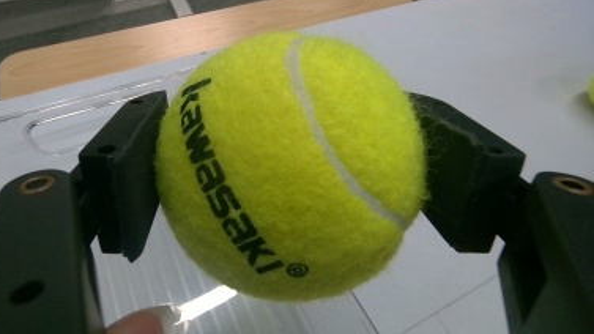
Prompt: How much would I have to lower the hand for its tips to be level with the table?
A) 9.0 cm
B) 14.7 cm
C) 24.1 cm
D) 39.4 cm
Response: B

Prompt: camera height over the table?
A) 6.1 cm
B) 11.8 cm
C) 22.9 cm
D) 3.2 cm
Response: C

